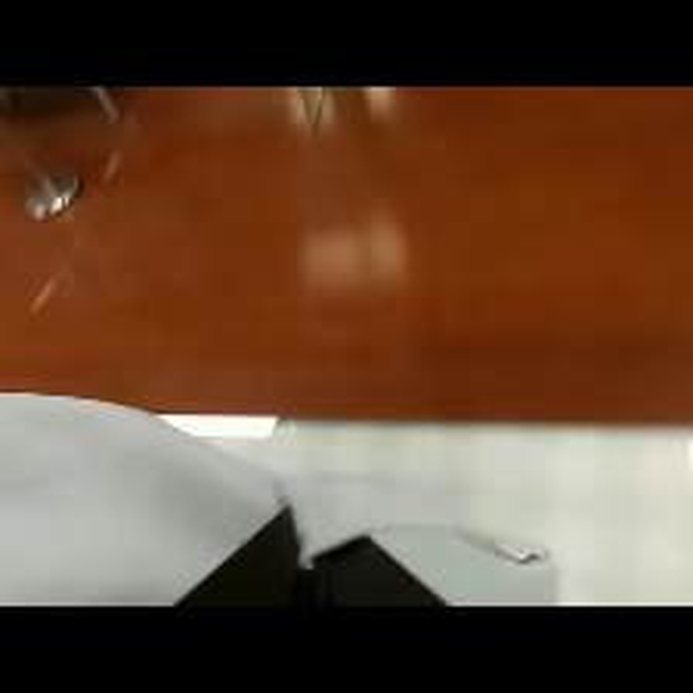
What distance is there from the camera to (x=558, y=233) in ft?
2.84

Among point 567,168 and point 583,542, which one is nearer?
point 583,542

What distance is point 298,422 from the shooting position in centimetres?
82.2

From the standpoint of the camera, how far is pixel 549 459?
69.8 cm

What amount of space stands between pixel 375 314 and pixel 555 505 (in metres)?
0.33

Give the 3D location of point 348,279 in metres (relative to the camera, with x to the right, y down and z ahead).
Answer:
(0.062, -0.138, 0.932)

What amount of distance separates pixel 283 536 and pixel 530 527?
559mm

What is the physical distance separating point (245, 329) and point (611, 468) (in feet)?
1.57

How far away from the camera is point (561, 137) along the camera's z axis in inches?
37.96

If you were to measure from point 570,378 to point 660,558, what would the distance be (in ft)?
0.66

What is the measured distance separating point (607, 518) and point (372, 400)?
273 mm

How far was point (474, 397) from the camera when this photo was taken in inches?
30.15

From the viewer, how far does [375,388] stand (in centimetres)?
81.5

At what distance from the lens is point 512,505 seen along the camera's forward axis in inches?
27.10

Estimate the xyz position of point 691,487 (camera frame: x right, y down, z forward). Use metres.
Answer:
(0.353, 0.092, 0.644)

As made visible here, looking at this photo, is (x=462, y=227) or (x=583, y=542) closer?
(x=583, y=542)

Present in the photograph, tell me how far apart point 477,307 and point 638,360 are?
18.6 centimetres

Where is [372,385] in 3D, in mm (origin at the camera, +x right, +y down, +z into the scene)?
(83, 0, 819)

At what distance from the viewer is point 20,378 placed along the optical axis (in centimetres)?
102.4

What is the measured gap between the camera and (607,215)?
85.9 cm
